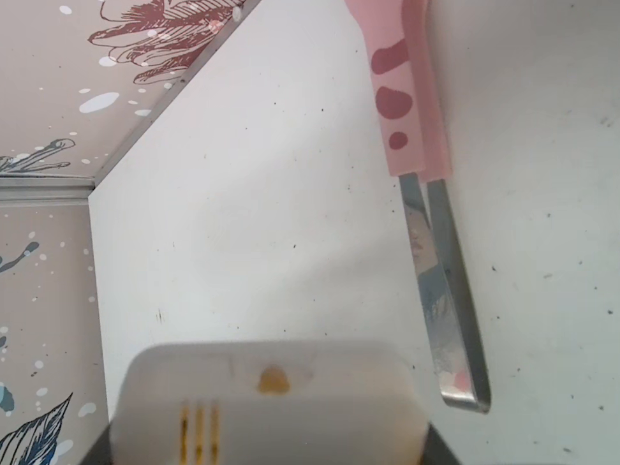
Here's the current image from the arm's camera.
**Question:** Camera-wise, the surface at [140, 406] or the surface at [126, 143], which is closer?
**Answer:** surface at [140, 406]

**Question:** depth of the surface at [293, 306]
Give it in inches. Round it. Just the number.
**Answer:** 13

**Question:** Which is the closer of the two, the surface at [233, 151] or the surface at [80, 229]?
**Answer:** surface at [233, 151]

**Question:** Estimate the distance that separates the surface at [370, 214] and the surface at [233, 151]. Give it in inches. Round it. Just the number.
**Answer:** 6

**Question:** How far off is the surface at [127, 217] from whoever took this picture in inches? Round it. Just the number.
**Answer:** 23

